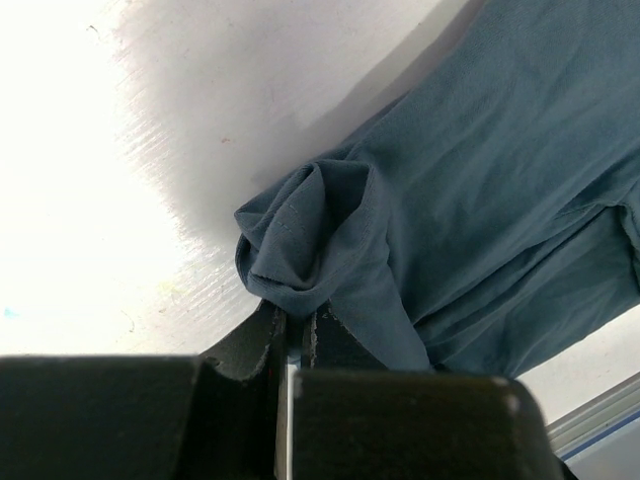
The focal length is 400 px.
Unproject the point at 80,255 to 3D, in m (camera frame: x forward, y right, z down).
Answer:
(0.141, -0.086, 0.006)

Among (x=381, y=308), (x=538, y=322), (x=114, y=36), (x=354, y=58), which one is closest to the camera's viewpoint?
(x=114, y=36)

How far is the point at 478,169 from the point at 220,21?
0.347 feet

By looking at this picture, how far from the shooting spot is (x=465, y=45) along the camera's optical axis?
0.128m

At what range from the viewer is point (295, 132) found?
5.41 inches

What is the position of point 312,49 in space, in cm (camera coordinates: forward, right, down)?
(12.4, -0.2, -6.0)

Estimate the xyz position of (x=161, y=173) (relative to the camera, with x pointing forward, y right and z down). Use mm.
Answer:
(133, -53, -22)

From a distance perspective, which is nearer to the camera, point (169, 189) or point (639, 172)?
point (169, 189)

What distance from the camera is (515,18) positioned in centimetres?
12.7

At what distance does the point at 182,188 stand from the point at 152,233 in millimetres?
21

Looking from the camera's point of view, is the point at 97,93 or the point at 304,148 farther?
the point at 304,148

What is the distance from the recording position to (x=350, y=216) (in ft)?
0.461

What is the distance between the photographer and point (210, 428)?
4.1 cm

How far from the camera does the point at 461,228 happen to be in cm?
16.9

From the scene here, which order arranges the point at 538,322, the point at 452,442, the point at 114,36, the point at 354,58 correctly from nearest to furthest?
the point at 452,442 → the point at 114,36 → the point at 354,58 → the point at 538,322

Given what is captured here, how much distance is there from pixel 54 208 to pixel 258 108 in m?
0.075

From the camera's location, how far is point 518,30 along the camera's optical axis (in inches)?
5.06

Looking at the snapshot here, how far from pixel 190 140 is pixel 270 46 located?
3.9 centimetres

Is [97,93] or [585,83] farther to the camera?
[585,83]

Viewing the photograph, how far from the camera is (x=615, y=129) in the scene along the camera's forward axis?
6.26 inches

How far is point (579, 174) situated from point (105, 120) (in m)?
0.180

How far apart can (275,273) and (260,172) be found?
4.0 centimetres

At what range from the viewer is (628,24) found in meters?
0.137
